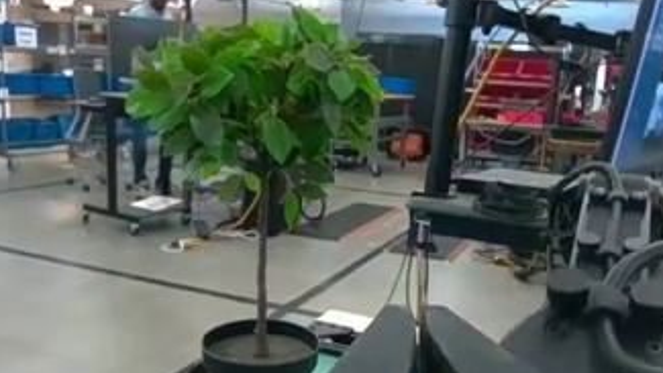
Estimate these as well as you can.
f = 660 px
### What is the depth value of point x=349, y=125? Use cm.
approx. 61.6cm

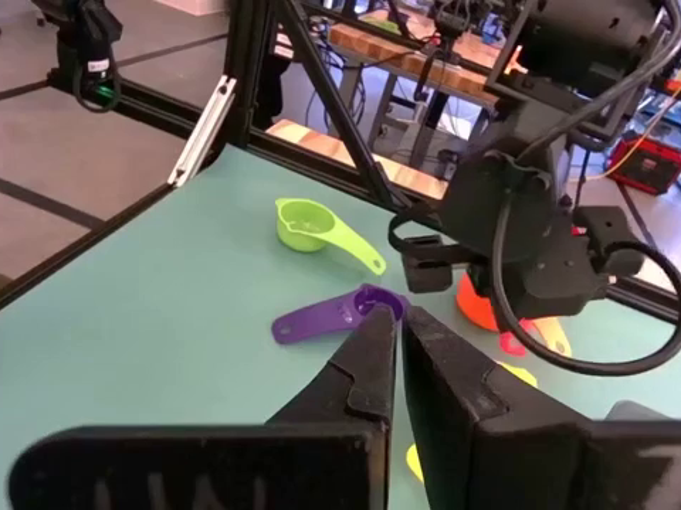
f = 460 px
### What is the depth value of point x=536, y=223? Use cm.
approx. 23.5cm

